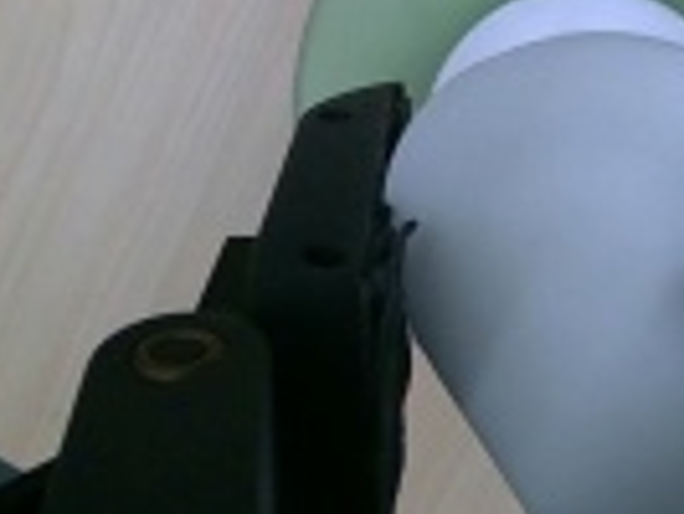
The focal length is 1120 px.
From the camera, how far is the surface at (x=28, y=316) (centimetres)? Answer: The depth is 50 centimetres.
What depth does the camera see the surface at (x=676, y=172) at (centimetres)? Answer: 9 centimetres.
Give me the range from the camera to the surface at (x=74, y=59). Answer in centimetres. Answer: Its depth is about 47 centimetres.
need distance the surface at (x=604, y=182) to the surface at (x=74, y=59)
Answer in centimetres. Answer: 40 centimetres
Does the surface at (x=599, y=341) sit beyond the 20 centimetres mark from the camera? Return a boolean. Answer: False
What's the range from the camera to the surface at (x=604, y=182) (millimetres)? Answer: Roughly 90 millimetres.
